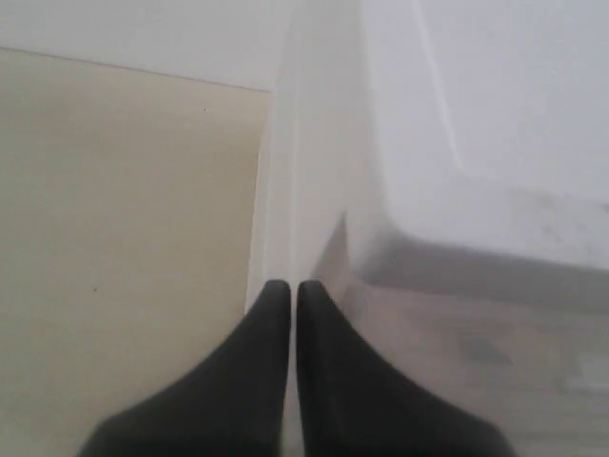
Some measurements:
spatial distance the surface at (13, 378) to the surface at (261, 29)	0.321 meters
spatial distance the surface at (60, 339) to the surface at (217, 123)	0.230 meters
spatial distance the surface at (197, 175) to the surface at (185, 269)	0.092 meters
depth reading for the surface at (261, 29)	0.416 meters
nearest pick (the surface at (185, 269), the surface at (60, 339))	The surface at (60, 339)
